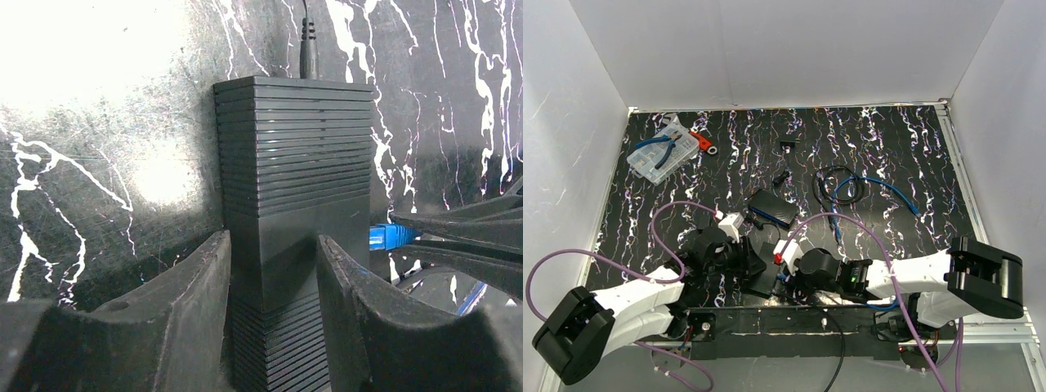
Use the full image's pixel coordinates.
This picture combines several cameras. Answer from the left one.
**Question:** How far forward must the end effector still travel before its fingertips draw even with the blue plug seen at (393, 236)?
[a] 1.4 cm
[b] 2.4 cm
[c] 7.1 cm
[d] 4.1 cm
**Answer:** [b] 2.4 cm

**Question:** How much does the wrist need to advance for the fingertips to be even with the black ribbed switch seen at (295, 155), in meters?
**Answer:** 0.019 m

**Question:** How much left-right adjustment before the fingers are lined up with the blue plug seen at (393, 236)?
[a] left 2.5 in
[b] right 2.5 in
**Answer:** [b] right 2.5 in

